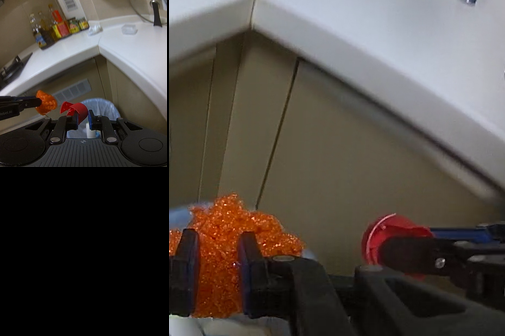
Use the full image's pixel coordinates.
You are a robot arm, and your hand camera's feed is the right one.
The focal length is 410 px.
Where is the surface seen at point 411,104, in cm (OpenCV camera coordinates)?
(6.4, -5.1, 33.4)

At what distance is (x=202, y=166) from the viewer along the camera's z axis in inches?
19.81

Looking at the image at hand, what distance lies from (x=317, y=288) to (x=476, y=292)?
9.5 centimetres

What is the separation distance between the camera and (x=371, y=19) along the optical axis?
1.250 feet

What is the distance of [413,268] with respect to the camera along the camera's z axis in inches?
7.38

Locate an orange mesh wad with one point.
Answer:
(231, 231)

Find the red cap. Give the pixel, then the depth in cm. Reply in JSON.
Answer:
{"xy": [385, 231], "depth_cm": 20.7}

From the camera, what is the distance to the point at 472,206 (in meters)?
0.37

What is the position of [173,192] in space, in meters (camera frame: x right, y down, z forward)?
(-0.201, 0.032, 0.475)

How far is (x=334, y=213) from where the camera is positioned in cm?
48.0

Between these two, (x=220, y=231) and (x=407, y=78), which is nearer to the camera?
(x=220, y=231)

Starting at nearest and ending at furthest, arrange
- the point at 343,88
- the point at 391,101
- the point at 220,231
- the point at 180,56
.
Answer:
the point at 220,231
the point at 180,56
the point at 391,101
the point at 343,88

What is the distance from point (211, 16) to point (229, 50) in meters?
0.09

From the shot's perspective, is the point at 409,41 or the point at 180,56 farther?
the point at 409,41

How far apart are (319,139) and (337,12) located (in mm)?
136

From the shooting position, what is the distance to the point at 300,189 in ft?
1.61

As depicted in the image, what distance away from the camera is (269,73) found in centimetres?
42.6

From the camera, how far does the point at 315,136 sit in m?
0.44

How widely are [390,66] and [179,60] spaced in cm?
18.8
